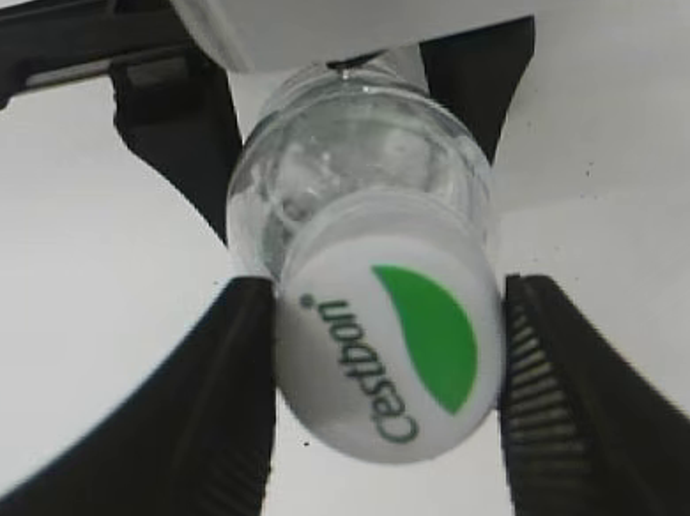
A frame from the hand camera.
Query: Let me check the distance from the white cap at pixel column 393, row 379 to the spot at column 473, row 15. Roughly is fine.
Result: 54 mm
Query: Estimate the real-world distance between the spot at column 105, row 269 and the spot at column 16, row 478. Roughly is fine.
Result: 80 mm
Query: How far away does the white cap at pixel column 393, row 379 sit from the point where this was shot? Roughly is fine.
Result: 112 mm
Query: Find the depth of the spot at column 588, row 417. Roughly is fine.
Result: 84 mm
